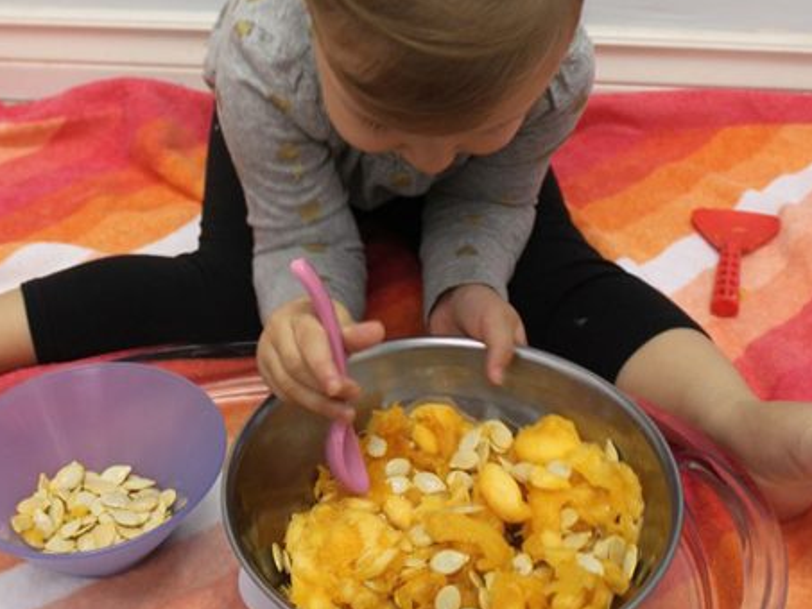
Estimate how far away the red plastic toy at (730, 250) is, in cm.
97.3
